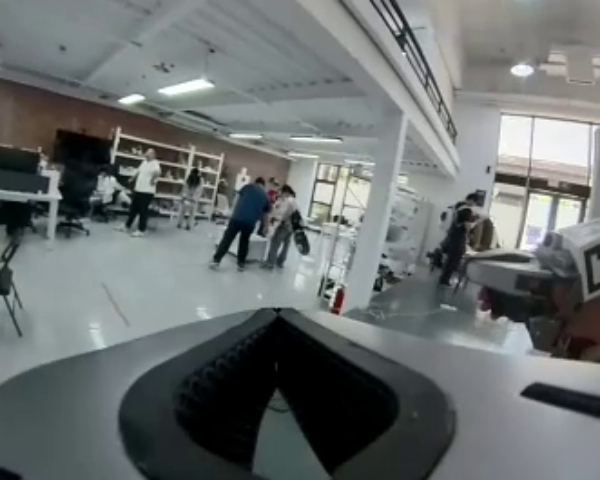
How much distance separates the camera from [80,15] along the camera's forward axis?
1668 mm

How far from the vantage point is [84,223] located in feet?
14.31

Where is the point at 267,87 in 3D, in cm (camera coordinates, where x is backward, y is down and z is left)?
(-354.8, -220.5, 45.6)

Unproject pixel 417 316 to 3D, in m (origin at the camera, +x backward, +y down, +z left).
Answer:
(-3.395, 0.983, -1.462)

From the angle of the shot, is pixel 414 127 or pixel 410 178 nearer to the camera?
pixel 414 127

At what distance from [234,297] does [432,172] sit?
6.57 metres

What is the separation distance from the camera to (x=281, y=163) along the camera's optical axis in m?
6.92

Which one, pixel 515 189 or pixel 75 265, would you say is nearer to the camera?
pixel 75 265

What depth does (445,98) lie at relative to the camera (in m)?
5.93

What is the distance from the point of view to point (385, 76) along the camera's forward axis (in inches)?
91.28

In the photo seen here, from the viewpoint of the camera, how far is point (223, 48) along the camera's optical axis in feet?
7.99

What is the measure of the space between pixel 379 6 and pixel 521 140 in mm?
6599

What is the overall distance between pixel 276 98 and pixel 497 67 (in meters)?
6.96

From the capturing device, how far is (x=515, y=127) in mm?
6418

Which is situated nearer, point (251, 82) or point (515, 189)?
point (251, 82)

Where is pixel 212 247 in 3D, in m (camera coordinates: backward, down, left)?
(-5.462, 0.184, 1.756)

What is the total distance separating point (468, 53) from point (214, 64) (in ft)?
22.89

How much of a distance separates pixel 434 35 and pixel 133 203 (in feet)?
22.50

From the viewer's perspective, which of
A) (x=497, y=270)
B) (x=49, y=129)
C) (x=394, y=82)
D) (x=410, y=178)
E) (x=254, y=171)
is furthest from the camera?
(x=410, y=178)

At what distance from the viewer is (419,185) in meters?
7.58

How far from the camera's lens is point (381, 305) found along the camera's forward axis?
359.7 centimetres

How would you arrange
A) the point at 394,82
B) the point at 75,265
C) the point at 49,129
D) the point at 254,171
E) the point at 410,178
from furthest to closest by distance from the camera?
the point at 410,178, the point at 254,171, the point at 49,129, the point at 75,265, the point at 394,82

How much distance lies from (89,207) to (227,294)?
2941mm
